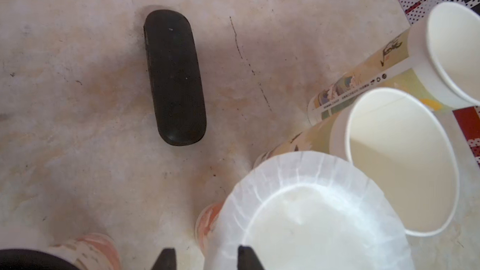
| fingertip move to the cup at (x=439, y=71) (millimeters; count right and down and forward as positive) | (181, -39, 119) |
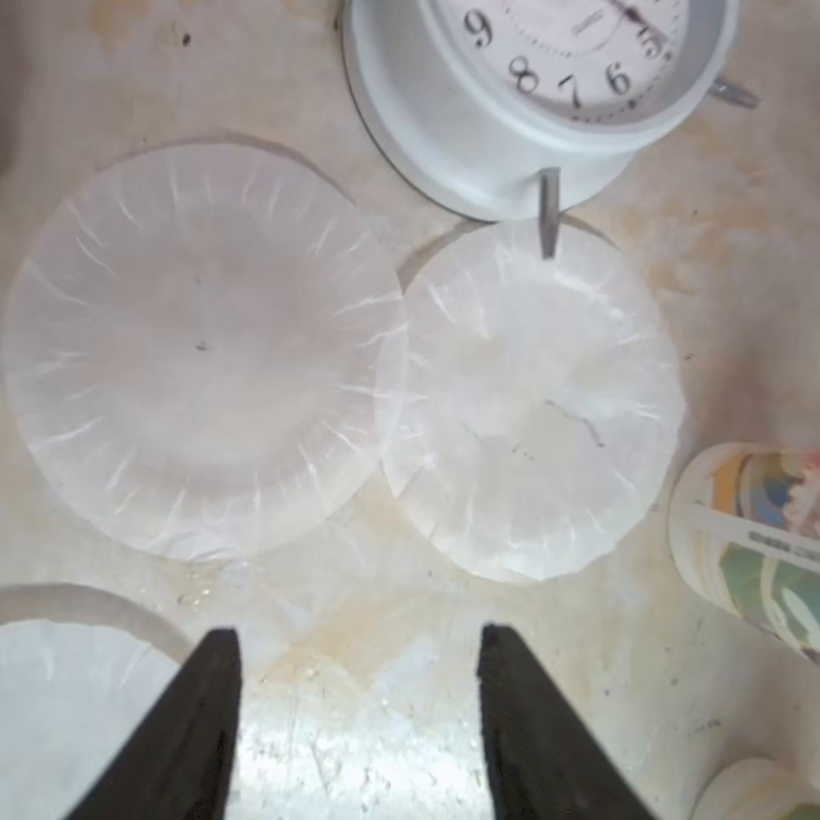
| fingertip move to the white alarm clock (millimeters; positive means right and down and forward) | (53, -99, 120) |
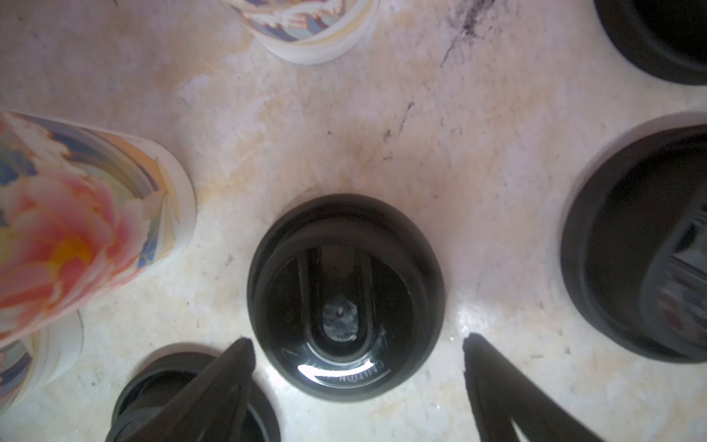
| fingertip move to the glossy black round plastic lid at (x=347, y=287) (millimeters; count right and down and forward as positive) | (-4, -17, 18) |
